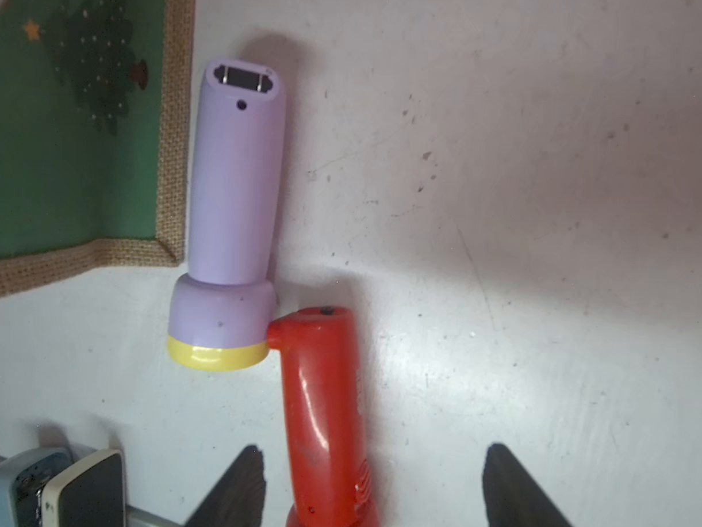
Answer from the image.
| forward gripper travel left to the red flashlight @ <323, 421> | 2.0 in |
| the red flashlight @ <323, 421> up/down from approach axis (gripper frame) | 1.8 in down |
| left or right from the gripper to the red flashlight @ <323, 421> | left |
